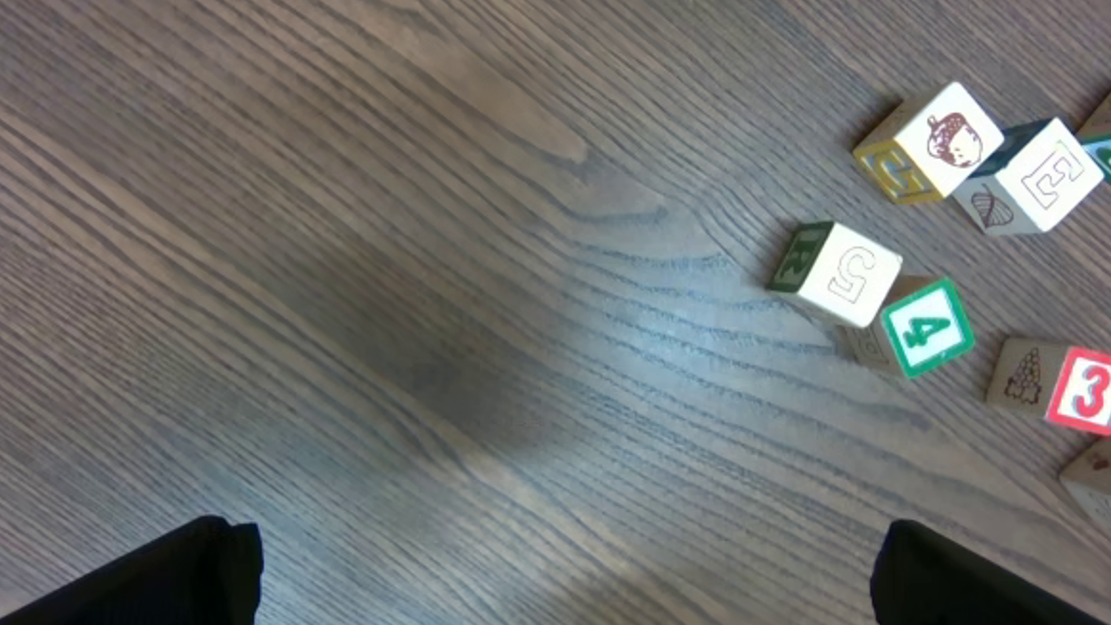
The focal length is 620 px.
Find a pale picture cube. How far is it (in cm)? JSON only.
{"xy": [836, 274], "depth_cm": 22.6}
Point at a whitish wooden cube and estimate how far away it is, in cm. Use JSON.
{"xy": [937, 134], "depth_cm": 22.2}
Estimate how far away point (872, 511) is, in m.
0.270
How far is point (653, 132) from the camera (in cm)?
24.7
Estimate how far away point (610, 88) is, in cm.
24.4
